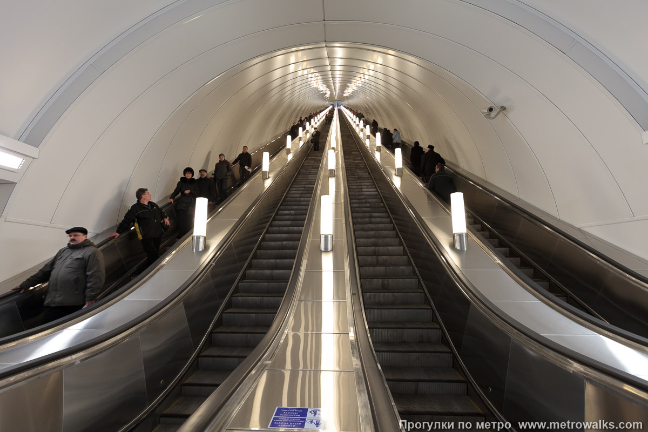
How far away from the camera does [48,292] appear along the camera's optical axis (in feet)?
14.9

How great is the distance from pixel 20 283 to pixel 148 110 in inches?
181

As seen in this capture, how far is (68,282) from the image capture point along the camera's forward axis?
178 inches

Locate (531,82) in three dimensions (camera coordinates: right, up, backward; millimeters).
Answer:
(4085, 2630, -7293)

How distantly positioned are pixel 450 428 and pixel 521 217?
5331mm

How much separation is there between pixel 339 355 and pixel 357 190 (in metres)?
9.52

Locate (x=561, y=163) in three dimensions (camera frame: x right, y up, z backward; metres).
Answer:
(4.96, 1.09, -7.74)

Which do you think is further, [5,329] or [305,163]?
[305,163]

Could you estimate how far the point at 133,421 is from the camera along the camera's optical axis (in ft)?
10.4

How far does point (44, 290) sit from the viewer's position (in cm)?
511

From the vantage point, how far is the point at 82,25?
5.29 metres

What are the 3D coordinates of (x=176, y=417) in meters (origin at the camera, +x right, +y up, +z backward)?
(-1.38, -1.88, -3.47)

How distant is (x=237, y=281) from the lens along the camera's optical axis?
20.5ft

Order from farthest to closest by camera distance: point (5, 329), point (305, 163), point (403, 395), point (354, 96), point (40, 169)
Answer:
point (354, 96) > point (305, 163) > point (40, 169) > point (5, 329) > point (403, 395)

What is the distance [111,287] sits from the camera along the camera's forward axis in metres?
6.37

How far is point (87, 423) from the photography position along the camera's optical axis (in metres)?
2.80

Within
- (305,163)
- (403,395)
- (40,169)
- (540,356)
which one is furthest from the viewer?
(305,163)

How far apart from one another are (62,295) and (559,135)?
8800mm

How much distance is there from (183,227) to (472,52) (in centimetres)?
750

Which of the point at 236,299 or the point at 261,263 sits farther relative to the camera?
the point at 261,263

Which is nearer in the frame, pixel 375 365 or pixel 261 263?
pixel 375 365

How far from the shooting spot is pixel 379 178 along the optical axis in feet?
38.3

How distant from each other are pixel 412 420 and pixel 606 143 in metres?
5.83
